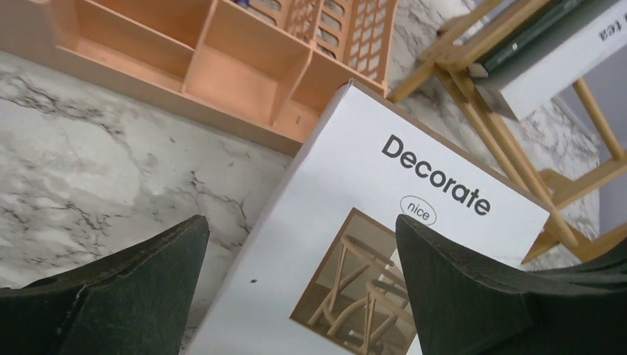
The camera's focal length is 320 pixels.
Advancing 14 centimetres: do the gripper fingertips pass the dark green book at [510, 49]? Answer yes or no.
No.
Would the gripper be moving toward the white book at [586, 36] if it shifted to the right? Answer yes or no.
Yes.
In which horizontal direction in the image should the gripper be moved to line up with the dark green book at [510, 49]?
right
